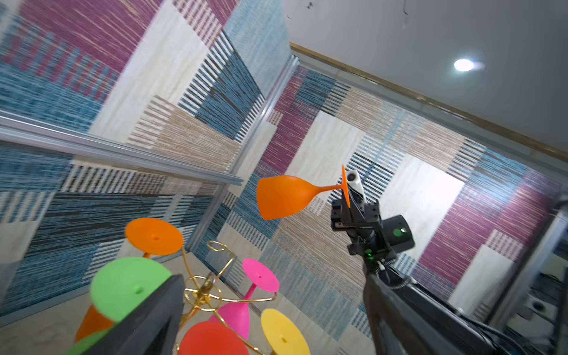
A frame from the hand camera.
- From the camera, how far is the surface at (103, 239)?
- That's 53.8 centimeters.
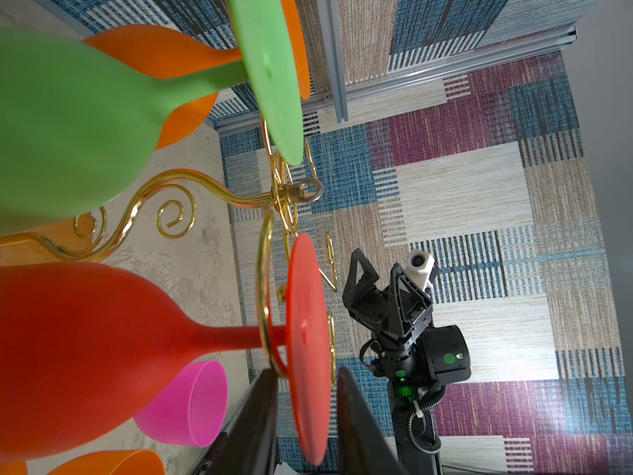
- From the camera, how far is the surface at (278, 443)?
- That's 6.6 centimeters.
